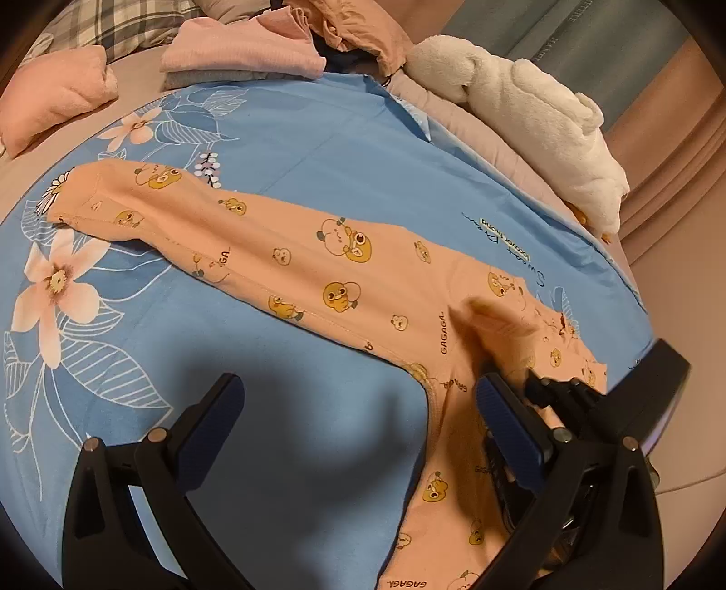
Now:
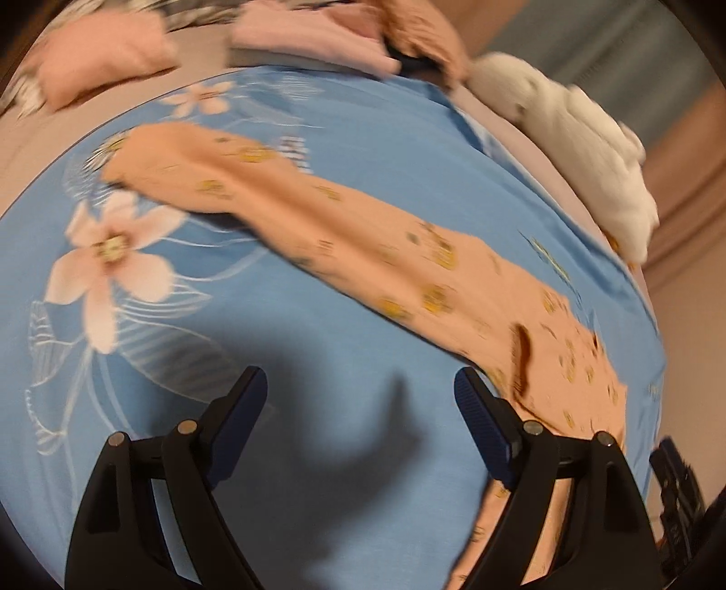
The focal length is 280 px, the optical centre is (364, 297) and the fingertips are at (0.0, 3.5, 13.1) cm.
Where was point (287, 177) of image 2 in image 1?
[189, 196]
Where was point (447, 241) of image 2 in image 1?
[360, 234]
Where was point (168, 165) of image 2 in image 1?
[95, 203]
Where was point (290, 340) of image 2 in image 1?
[186, 348]
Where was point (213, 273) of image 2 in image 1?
[128, 294]
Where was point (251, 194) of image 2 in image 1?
[159, 218]
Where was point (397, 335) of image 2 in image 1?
[296, 336]
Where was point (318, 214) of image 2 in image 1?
[214, 228]
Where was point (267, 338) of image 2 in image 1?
[168, 347]
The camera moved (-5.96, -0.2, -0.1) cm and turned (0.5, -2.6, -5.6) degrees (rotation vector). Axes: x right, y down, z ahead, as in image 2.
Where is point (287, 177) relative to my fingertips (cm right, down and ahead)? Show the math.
Match in image 1: (189, 196)
Lens distortion: too large to triangulate
Depth ≈ 17.6 cm
Right of the camera ≈ -5.3 cm
Down from the camera ≈ -8.4 cm
Offset = (right, down, depth) − fingertips = (-5.3, -8.4, 17.6) − (0.0, 3.5, 13.1) = (-5.3, -11.9, 4.5) cm
Between the fingers? no
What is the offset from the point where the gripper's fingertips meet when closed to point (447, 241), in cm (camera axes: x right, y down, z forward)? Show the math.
Match in image 1: (360, 234)
Lens distortion: small
Without the rotation = (360, 234) rotated by (-0.5, 2.6, 5.6) degrees = (379, 237)
Shift in x = 379 − 447 = -68 px
Pixels from centre = 379 − 364 = 15 px
Depth = (focal length × move right − pixels from centre × move ahead) / shift = (280 × (-5.96) − 15 × (-0.1)) / (-68) = (-1668.8 − (-1.5)) / (-68) = -1667.3 / (-68) = 24.5 cm
Right of the camera ≈ 7.6 cm
Down from the camera ≈ -5.2 cm
Offset = (right, down, depth) − fingertips = (7.6, -5.2, 24.5) − (0.0, 3.5, 13.1) = (7.6, -8.7, 11.4) cm
Between the fingers? no
